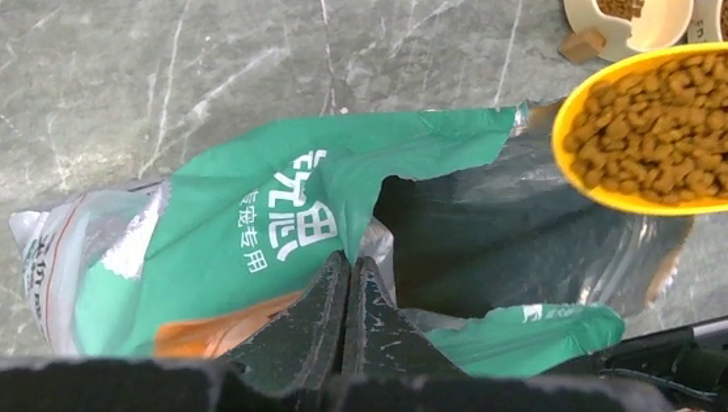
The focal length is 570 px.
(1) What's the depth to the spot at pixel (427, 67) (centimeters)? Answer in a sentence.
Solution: Seen from the camera, the spot at pixel (427, 67) lies at a depth of 52.1cm.
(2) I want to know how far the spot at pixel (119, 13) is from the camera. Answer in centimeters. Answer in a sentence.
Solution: Measured from the camera, the spot at pixel (119, 13) is 44.8cm away.
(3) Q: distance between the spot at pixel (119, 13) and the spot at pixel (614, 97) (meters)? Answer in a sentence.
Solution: The distance from the spot at pixel (119, 13) to the spot at pixel (614, 97) is 0.396m.
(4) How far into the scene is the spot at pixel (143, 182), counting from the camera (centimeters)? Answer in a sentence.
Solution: Relative to the camera, the spot at pixel (143, 182) sits at a depth of 43.6cm.
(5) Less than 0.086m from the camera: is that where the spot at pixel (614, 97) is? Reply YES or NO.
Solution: NO
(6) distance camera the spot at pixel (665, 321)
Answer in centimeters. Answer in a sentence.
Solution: The estimated depth of the spot at pixel (665, 321) from the camera is 59.9cm.
